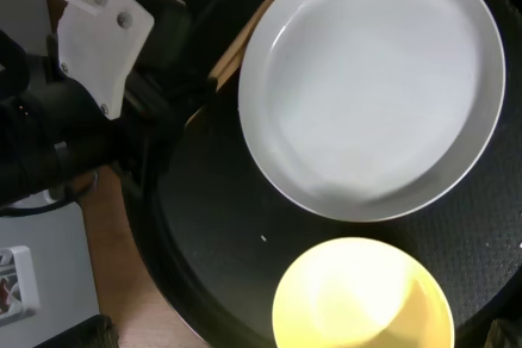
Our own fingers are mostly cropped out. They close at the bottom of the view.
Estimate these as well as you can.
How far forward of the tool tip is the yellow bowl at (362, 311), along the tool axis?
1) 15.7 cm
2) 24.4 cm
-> 1
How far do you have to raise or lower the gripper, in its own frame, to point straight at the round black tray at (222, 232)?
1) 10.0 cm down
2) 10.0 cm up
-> 1
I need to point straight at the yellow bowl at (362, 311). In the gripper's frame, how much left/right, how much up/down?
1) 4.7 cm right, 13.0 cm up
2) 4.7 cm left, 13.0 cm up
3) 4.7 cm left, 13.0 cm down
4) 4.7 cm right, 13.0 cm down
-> 4
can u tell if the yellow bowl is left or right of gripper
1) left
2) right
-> 2
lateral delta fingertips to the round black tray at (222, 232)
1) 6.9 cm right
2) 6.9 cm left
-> 2
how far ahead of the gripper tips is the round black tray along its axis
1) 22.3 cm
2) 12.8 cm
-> 1
